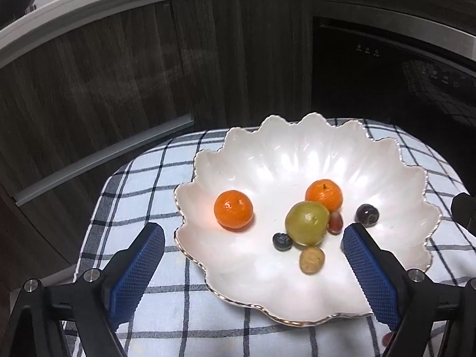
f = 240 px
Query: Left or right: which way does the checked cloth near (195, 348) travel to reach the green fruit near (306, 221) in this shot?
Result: right
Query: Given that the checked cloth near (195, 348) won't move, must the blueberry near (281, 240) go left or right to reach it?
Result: left
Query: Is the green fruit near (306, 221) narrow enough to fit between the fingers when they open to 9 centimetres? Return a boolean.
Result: true
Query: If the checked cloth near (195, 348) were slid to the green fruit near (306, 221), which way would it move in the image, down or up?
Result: up
